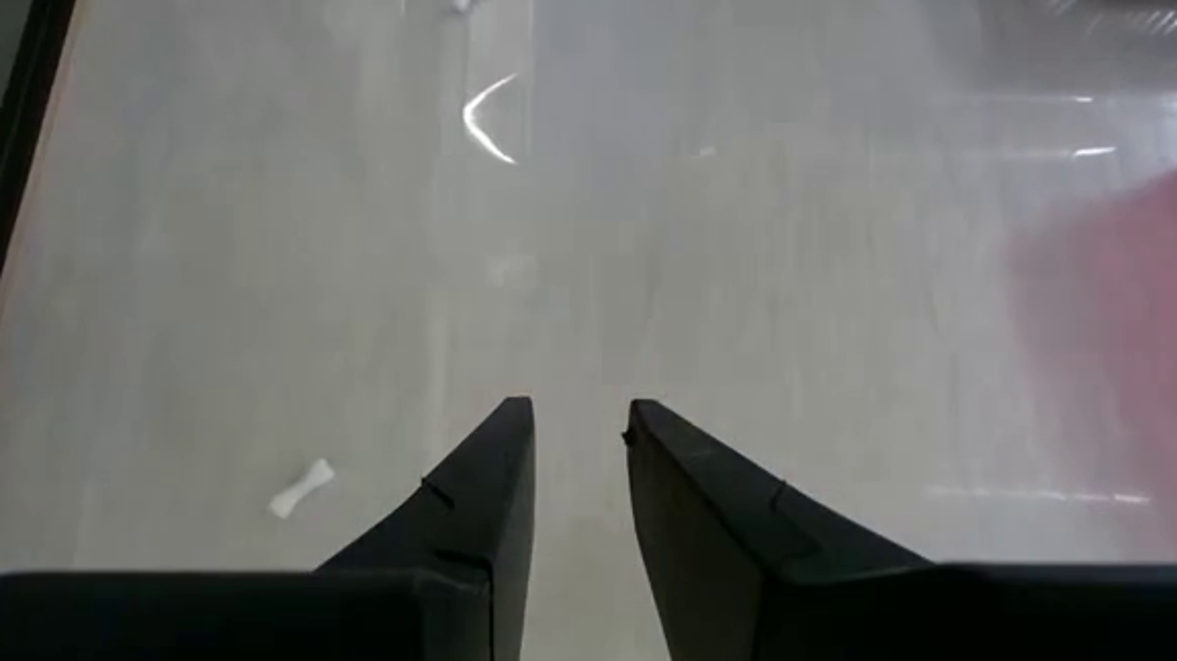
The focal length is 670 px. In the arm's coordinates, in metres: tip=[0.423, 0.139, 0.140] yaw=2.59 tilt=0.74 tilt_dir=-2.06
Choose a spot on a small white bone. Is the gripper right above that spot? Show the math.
Small white bone: at (320, 473)
Spot straight below the gripper: (586, 523)
Gap right in the picture ≈ -0.096 m
Gap up in the picture ≈ 0.017 m
Picture right, in the arm's axes = (cos(yaw), sin(yaw)) = (cos(2.59), sin(2.59)) = (-0.852, 0.524)
Picture up, in the arm's axes = (-sin(yaw), cos(yaw)) = (-0.524, -0.852)
Move = gap right * picture right + gap up * picture up = -0.096 * (-0.852, 0.524) + 0.017 * (-0.524, -0.852) = (0.073, -0.065) m
Target = tip + move = (0.423, 0.139) + (0.073, -0.065) = (0.496, 0.074) m
Distance to move = sqrt(0.073^2 + (-0.065)^2) = 0.098 m
Lined up (within 0.02 m)? 0.098 >= 0.02, so no
